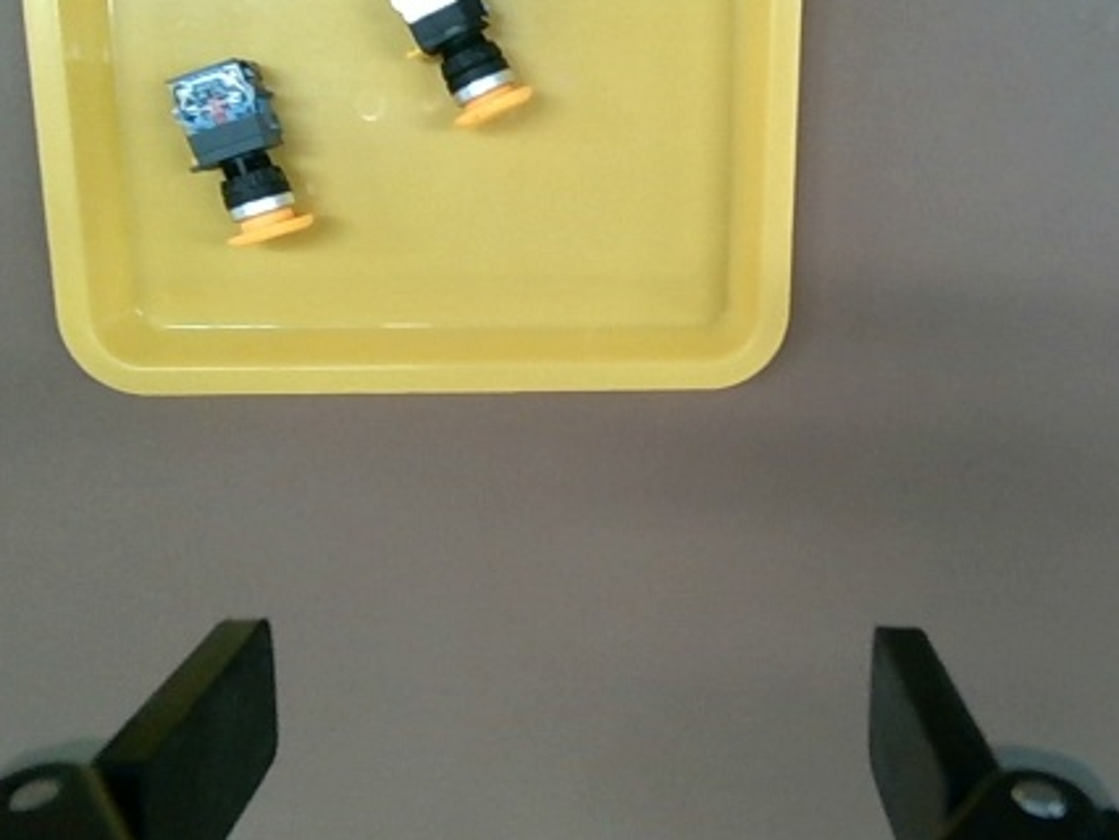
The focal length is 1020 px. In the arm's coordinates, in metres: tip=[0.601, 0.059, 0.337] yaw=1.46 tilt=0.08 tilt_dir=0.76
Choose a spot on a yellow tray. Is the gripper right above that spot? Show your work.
Yellow tray: pixel (671, 174)
Spot straight below the gripper: (576, 285)
Gap right in the picture ≈ 0.046 m
Gap up in the picture ≈ 0.053 m
Picture right, in the arm's axes = (cos(yaw), sin(yaw)) = (cos(1.46), sin(1.46)) = (0.111, 0.994)
Picture up, in the arm's axes = (-sin(yaw), cos(yaw)) = (-0.994, 0.111)
Move = gap right × picture right + gap up × picture up = 0.046 × (0.111, 0.994) + 0.053 × (-0.994, 0.111) = (-0.048, 0.052) m
Goal = tip + move = (0.601, 0.059) + (-0.048, 0.052) = (0.553, 0.111) m
Length of the move = √((-0.048)² + 0.052²) = 0.071 m
Lined up (within 0.02 m)? 0.071 ≥ 0.02, so no
